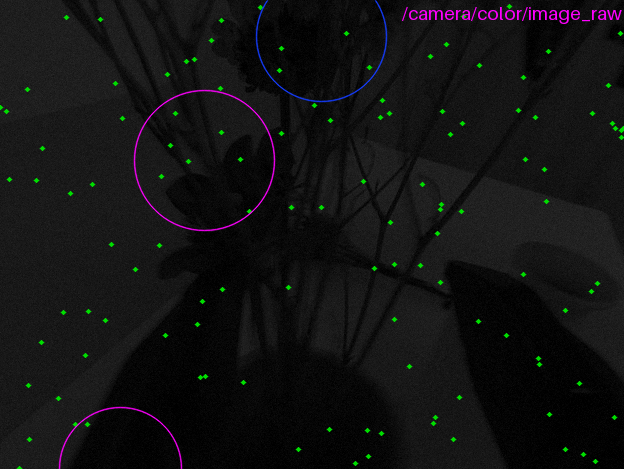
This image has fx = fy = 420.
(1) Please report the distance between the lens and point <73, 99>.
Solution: 65.2 centimetres.
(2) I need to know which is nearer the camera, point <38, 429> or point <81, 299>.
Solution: Point <38, 429>.
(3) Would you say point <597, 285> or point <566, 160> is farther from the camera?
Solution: Point <566, 160>.
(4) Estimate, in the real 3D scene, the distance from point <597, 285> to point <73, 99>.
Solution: 72.9 centimetres.
